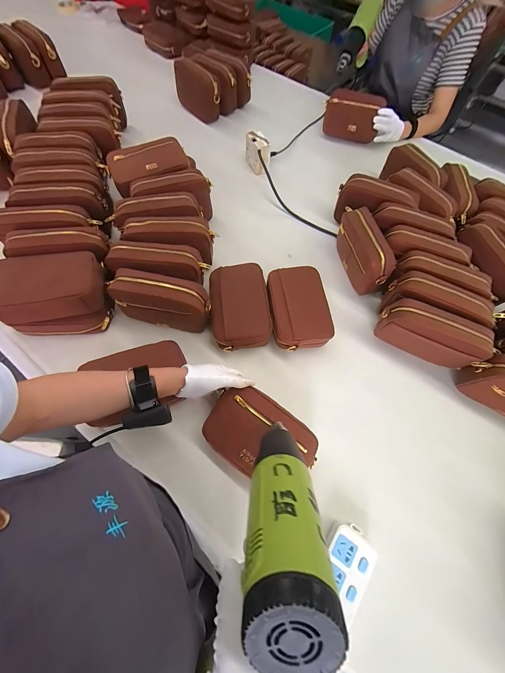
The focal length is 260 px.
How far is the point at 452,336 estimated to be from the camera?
474 mm

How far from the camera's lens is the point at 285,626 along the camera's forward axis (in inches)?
6.51

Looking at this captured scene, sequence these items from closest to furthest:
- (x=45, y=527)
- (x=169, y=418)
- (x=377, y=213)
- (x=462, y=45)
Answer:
(x=45, y=527), (x=169, y=418), (x=377, y=213), (x=462, y=45)

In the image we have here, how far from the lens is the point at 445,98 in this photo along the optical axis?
953 mm

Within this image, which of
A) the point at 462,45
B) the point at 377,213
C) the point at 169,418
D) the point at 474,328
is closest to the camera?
the point at 169,418

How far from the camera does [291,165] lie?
0.86 m

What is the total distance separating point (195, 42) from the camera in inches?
41.47

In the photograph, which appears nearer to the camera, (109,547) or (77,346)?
(109,547)

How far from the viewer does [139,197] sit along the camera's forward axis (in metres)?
0.58

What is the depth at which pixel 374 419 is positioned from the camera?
0.54 m

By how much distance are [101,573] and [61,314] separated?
46.1cm

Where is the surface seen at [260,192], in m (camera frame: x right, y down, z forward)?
(0.024, -0.425, 0.761)

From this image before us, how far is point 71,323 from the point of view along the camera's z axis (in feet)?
1.72

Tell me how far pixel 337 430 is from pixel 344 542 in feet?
0.61

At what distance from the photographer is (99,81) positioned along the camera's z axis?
0.75 m

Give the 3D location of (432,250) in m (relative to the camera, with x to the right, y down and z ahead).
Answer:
(0.386, -0.186, 0.554)

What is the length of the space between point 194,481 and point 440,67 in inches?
59.84

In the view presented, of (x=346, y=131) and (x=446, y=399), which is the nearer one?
(x=446, y=399)

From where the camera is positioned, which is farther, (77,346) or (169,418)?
(77,346)

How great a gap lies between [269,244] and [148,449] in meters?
0.56

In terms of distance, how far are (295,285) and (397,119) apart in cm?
78.2

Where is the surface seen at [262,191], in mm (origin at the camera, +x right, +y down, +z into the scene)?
(29, -429, 763)

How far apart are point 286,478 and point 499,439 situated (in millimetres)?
526
